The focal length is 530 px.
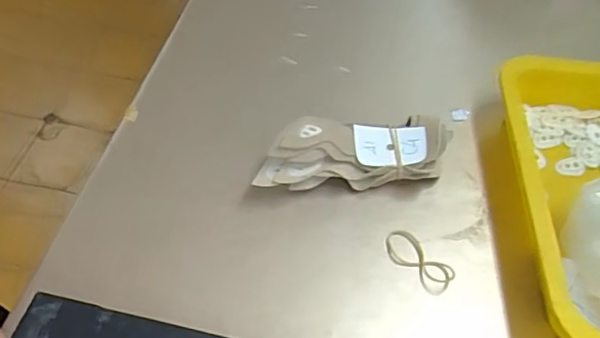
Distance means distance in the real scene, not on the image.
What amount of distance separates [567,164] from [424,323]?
0.617ft

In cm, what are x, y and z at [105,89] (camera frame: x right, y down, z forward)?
(-54.2, -22.1, 148.8)

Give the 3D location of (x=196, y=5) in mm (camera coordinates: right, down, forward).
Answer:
(-103, -163, 533)

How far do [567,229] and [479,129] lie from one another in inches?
4.70

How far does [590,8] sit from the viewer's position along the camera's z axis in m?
0.570

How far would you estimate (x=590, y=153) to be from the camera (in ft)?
1.398

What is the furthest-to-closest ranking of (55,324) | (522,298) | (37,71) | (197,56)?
(37,71)
(197,56)
(522,298)
(55,324)

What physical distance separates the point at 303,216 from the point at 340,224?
27 mm

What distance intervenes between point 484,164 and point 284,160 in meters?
0.167

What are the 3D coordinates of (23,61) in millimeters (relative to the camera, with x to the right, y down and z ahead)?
(-790, -306, 1525)

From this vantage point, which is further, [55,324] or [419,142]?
[419,142]

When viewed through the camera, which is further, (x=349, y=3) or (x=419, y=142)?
(x=349, y=3)

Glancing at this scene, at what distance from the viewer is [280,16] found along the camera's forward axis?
524 mm

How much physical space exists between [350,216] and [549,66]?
204 mm

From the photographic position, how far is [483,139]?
444 millimetres

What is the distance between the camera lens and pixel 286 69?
484 mm

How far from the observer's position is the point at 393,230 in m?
0.379

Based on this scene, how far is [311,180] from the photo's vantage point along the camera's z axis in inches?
15.19

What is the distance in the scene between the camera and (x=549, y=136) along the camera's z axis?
437 millimetres

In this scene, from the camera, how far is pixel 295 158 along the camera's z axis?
0.378 meters

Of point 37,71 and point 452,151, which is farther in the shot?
point 37,71

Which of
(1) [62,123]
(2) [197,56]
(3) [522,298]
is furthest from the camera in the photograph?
(1) [62,123]

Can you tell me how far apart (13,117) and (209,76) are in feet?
3.675
